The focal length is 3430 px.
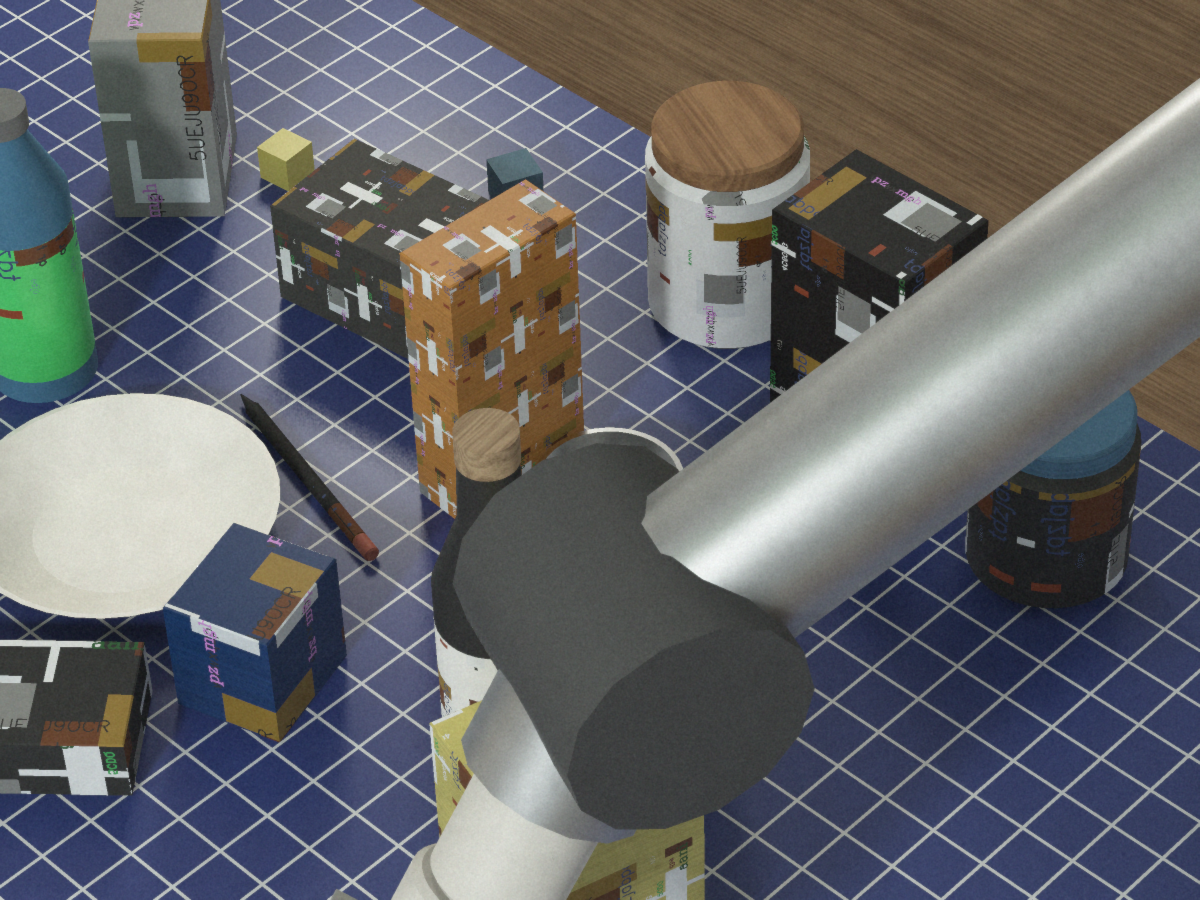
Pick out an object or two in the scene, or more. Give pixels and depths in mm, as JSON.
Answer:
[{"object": "jar", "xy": [719, 208], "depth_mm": 1828}, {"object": "box", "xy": [164, 105], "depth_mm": 1945}]

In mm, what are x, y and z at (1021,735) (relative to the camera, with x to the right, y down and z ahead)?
(208, 141, 1690)

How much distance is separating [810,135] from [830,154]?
3.3 cm

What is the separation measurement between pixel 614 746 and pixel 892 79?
2042mm

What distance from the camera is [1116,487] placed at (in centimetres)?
169.9

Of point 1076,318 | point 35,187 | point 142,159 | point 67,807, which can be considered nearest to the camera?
point 1076,318

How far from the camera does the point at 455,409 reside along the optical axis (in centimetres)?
174.9

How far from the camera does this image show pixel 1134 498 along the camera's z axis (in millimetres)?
1731

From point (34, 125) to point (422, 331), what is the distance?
440 millimetres

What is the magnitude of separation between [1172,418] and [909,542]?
164.5 cm

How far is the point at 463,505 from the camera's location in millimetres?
1539

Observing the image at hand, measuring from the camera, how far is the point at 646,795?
127.5 centimetres

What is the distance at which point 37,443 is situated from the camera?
6.025 feet

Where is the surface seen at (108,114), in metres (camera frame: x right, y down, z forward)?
(-0.280, -0.191, 1.950)

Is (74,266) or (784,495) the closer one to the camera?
(784,495)

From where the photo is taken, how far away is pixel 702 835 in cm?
153.6

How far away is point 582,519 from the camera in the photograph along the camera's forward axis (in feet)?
4.184
